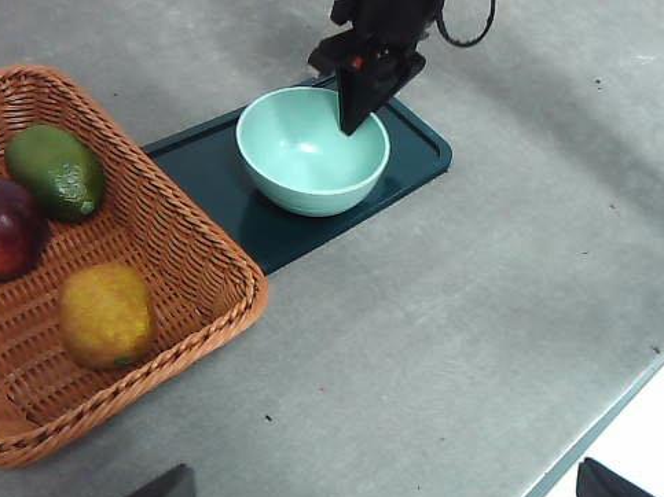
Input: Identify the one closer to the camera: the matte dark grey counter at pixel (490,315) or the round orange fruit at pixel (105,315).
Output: the round orange fruit
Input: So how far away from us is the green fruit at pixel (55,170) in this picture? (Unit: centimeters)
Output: 43.3 centimeters
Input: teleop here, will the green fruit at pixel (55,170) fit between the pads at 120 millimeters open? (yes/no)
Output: yes
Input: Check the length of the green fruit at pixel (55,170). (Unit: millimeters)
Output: 73 millimeters
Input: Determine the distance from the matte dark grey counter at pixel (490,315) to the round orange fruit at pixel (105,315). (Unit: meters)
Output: 0.285 meters
